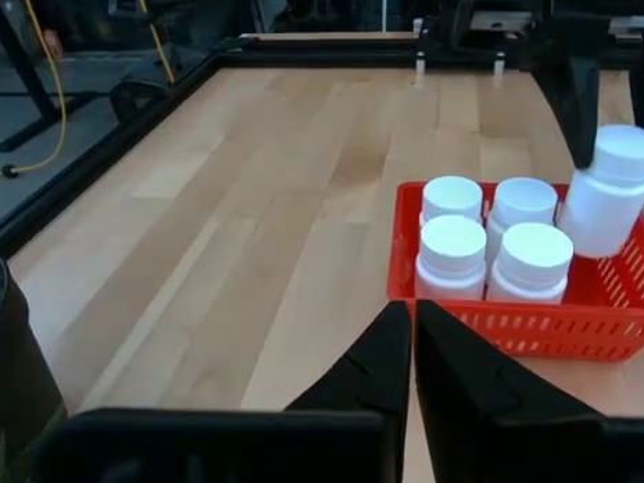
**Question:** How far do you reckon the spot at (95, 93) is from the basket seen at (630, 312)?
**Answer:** 300.5 cm

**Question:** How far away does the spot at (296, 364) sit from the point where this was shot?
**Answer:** 26.5 cm

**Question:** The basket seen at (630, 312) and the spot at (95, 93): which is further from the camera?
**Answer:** the spot at (95, 93)

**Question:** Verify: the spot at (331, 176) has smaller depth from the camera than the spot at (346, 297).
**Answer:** nope

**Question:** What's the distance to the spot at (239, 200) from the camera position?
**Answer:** 40.6 cm

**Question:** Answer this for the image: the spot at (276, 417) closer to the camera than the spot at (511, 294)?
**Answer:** yep

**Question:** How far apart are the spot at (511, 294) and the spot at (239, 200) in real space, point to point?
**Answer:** 25.6 cm

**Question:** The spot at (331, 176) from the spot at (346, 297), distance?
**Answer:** 15.3 cm

